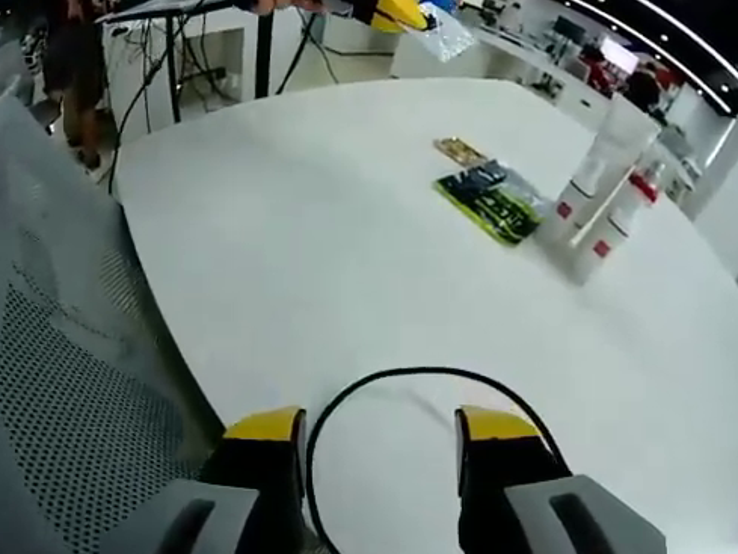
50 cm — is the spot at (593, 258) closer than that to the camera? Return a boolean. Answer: True
